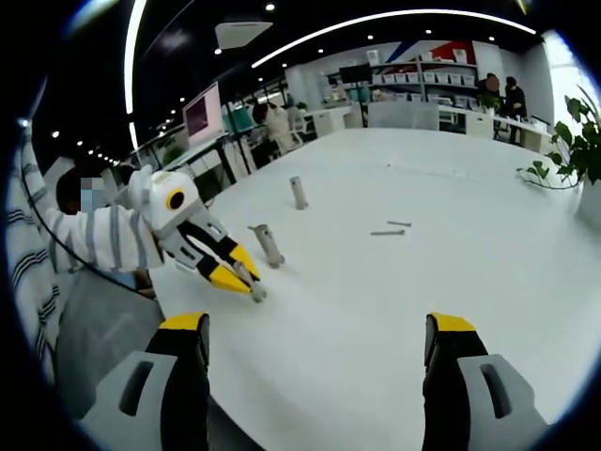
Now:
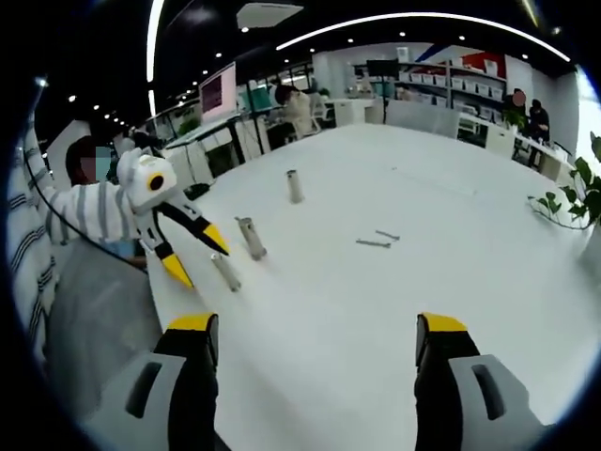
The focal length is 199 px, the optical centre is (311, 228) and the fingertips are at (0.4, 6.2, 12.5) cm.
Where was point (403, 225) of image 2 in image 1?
[410, 213]
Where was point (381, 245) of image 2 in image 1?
[396, 233]
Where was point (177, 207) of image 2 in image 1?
[200, 226]
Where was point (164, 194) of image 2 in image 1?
[186, 211]
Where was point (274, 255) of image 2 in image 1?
[292, 260]
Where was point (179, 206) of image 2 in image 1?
[203, 224]
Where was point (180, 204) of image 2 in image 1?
[204, 222]
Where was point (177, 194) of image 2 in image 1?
[200, 211]
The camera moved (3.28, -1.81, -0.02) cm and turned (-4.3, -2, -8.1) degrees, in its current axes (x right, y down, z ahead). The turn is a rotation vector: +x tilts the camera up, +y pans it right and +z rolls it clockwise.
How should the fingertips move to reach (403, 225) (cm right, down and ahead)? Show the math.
Match in image 1: (410, 213)
Lens distortion: too large to triangulate
Estimated depth ≈ 29.9 cm
Right of the camera ≈ 14.9 cm
Down from the camera ≈ -0.6 cm
From the fingertips = (right, down, depth) - fingertips = (14.9, -0.6, 29.9) - (0.4, 6.2, 12.5) = (14.5, -6.8, 17.4) cm
Is that point where the fingertips would close? no
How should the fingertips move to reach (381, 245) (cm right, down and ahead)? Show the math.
Match in image 1: (396, 233)
Lens distortion: too large to triangulate
Estimated depth ≈ 27.1 cm
Right of the camera ≈ 10.1 cm
Down from the camera ≈ 2.4 cm
From the fingertips = (right, down, depth) - fingertips = (10.1, 2.4, 27.1) - (0.4, 6.2, 12.5) = (9.7, -3.8, 14.6) cm
Is that point where the fingertips would close? no
